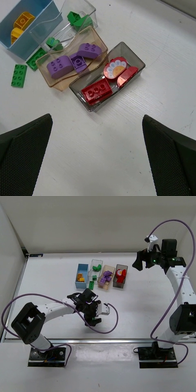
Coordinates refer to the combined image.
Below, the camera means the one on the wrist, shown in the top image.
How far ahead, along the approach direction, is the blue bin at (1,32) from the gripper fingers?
32.0 cm.
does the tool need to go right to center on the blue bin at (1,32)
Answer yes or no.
No.
